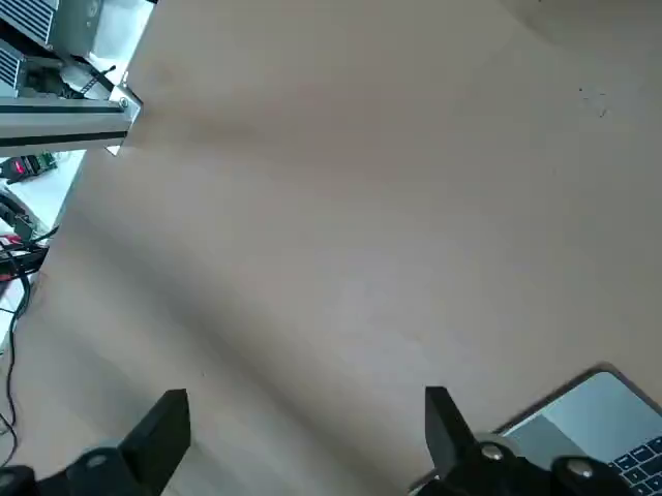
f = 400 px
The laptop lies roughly 41.3 centimetres from the fingertips.
